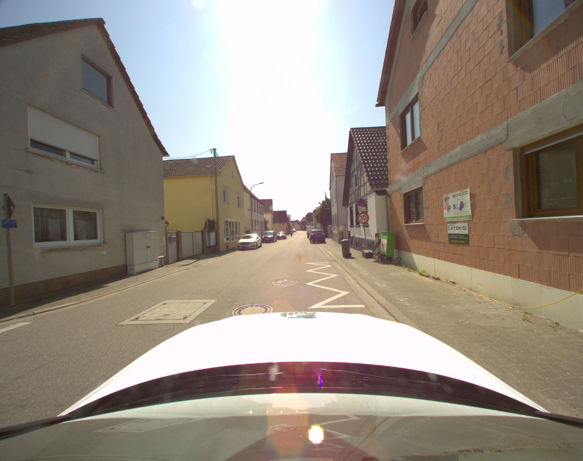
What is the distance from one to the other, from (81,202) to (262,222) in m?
31.8

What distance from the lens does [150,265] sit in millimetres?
9980

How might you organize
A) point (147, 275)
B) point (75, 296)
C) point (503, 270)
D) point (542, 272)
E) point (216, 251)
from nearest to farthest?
point (542, 272)
point (503, 270)
point (75, 296)
point (147, 275)
point (216, 251)

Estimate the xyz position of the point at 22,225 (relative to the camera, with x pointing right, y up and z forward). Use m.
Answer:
(-7.12, 0.10, 5.68)

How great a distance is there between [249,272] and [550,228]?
301 inches

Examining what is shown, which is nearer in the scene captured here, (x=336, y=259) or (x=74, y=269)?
(x=74, y=269)

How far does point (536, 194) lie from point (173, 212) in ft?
69.9

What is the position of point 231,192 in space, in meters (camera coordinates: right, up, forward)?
(-6.51, 3.63, 22.06)

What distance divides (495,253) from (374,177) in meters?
7.15

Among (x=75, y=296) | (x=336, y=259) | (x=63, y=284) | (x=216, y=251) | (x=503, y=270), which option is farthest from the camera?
(x=216, y=251)

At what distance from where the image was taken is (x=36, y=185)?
6.15 meters

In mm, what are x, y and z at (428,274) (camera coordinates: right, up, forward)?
(4149, -1382, 6814)

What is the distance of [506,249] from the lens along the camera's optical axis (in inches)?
158

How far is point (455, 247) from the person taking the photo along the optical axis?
5.44m

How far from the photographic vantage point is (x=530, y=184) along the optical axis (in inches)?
146

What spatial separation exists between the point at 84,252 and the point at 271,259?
7538 millimetres

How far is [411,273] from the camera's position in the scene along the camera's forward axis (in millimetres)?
6900

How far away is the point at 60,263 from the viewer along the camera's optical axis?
21.9 ft

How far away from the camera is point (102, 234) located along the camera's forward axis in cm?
814

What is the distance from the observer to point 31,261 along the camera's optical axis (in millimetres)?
5959

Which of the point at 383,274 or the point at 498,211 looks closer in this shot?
the point at 498,211

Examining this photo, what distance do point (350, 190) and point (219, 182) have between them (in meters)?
11.3

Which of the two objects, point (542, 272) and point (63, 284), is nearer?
point (542, 272)
